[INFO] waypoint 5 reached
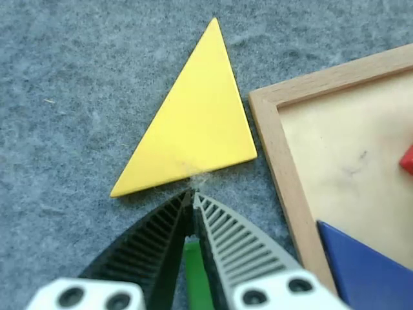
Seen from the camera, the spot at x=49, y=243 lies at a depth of 13.6 centimetres.
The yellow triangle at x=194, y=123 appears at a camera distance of 13.0 centimetres.
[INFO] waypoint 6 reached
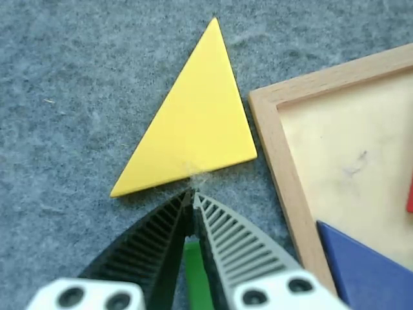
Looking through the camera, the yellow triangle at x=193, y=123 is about 13.0 centimetres away.
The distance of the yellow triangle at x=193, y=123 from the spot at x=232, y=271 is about 6.9 centimetres.
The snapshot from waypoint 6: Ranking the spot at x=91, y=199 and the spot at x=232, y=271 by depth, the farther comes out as the spot at x=91, y=199.
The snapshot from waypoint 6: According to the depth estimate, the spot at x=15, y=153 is 14.1 centimetres from the camera.
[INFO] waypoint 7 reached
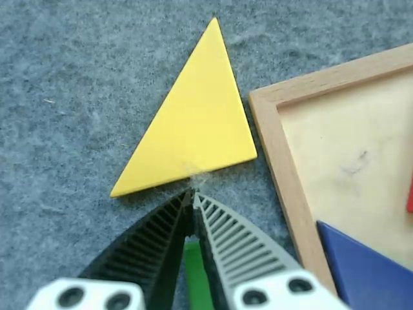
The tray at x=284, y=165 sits 12.8 centimetres from the camera.
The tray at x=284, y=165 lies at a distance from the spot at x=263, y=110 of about 2.6 centimetres.
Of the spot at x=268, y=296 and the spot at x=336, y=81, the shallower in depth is the spot at x=268, y=296.
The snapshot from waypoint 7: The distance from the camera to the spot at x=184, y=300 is 13.1 centimetres.
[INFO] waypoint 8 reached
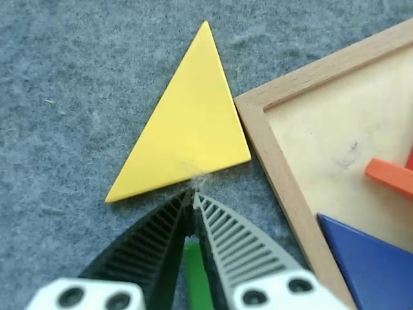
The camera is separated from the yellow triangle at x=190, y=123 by 13.2 centimetres.
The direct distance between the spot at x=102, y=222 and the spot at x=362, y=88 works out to 13.4 centimetres.
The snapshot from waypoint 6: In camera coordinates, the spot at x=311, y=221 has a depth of 12.4 centimetres.
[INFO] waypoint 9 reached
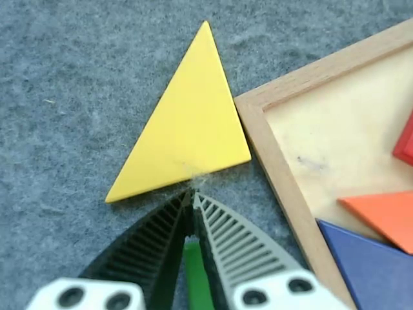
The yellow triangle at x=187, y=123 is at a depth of 13.1 centimetres.
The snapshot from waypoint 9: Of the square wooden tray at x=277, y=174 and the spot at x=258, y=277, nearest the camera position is the spot at x=258, y=277.
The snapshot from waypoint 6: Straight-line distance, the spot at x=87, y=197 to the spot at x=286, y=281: 10.0 centimetres.
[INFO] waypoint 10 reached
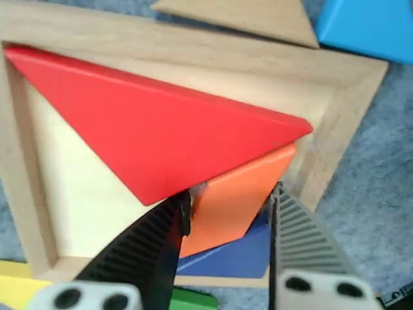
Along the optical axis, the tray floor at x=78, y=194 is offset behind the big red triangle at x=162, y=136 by 2.2 centimetres.
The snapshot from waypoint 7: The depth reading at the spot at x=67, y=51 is 14.4 centimetres.
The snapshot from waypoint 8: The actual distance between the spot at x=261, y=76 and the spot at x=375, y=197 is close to 7.5 centimetres.
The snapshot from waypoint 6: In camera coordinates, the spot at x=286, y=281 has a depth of 7.3 centimetres.
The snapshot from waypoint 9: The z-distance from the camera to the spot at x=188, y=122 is 13.1 centimetres.
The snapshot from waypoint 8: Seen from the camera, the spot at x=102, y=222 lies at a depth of 13.6 centimetres.
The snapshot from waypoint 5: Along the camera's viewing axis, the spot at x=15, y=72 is 14.5 centimetres out.
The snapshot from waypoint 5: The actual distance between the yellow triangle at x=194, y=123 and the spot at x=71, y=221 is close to 7.3 centimetres.
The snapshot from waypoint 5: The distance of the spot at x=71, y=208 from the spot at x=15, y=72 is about 7.3 centimetres.
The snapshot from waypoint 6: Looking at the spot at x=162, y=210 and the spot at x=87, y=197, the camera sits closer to the spot at x=162, y=210.
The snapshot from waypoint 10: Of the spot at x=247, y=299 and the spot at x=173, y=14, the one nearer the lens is the spot at x=173, y=14.
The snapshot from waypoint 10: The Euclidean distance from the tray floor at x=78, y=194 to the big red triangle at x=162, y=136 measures 4.9 centimetres.
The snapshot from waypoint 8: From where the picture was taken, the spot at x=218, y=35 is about 14.2 centimetres away.
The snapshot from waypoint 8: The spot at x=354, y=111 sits 13.3 centimetres from the camera.
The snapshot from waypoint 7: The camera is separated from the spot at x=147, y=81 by 14.1 centimetres.
